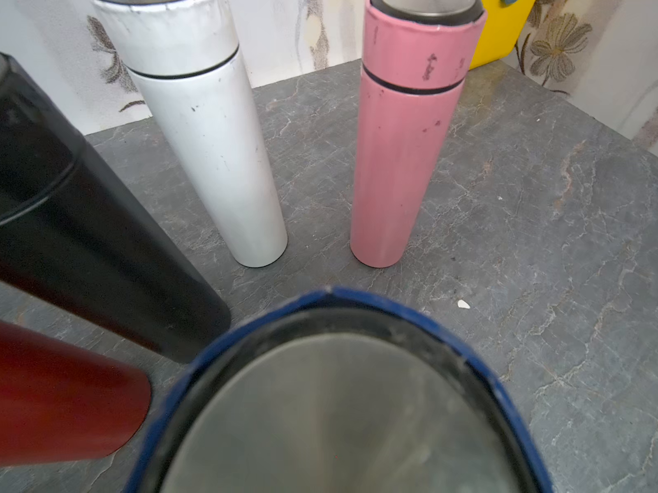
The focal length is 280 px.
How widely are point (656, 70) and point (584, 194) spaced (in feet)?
0.906

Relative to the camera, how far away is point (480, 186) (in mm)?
365

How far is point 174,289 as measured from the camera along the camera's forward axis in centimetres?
18.6

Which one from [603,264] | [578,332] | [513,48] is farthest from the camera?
[513,48]

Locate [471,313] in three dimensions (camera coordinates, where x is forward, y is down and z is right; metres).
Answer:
(0.274, 0.064, 0.146)

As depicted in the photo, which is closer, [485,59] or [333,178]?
[333,178]

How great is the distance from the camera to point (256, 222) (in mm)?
249

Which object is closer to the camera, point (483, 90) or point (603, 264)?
point (603, 264)

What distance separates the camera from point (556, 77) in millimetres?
537

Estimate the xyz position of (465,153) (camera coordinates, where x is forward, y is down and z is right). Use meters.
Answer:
(0.400, -0.130, 0.205)

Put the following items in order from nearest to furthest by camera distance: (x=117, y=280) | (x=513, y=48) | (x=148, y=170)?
(x=117, y=280), (x=148, y=170), (x=513, y=48)

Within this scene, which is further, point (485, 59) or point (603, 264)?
point (485, 59)

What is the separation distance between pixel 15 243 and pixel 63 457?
156 millimetres

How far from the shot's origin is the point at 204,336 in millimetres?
237

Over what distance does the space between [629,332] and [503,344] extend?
13.3 cm

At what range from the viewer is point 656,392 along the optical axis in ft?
0.763

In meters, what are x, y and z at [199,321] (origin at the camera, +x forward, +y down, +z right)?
(0.223, 0.055, -0.101)

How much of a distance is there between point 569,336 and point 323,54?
580 mm

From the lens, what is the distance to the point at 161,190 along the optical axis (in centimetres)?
37.1

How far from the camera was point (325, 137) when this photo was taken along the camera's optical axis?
1.385ft

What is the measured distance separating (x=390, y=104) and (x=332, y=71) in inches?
17.40

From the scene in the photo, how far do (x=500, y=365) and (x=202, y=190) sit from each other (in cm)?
29.4

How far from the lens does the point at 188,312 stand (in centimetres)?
20.8
